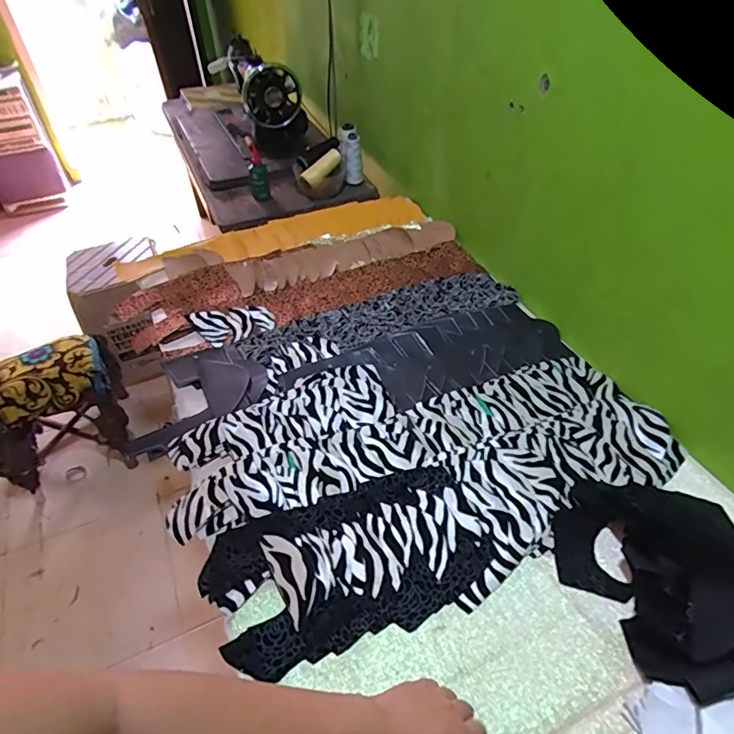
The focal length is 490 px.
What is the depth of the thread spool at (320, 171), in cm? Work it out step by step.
Edge pixels: (304, 182), (340, 153)
Physical span ≈ 10.8 cm
Span in pixels = √((340 − 304)² + (182 − 153)²) = 46 px
Depth = focal length × physical span / span in pixels = 490 × 10.8 / 46 = 115.0 cm
